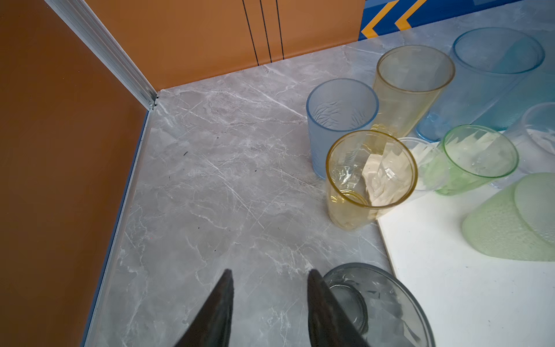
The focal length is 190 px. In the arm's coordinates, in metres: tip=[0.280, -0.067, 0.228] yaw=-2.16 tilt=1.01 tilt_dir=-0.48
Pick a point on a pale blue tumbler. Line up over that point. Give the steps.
Pale blue tumbler: pixel (496, 55)
Where the gripper would land: (294, 290)
Gap right in the picture ≈ 0.291 m
Gap up in the picture ≈ 0.244 m
Picture right, in the arm's axes = (cos(yaw), sin(yaw)) = (cos(-2.16), sin(-2.16)) = (-0.556, -0.831)
Picture up, in the arm's axes = (-sin(yaw), cos(yaw)) = (0.831, -0.556)
Move = gap right * picture right + gap up * picture up = 0.291 * (-0.556, -0.831) + 0.244 * (0.831, -0.556) = (0.041, -0.377) m
Goal = tip + move = (0.280, -0.067) + (0.041, -0.377) = (0.321, -0.444) m
Length of the move = sqrt(0.041^2 + (-0.377)^2) = 0.379 m
Lined up to begin with (within 0.02 m)? 0.379 >= 0.02, so no
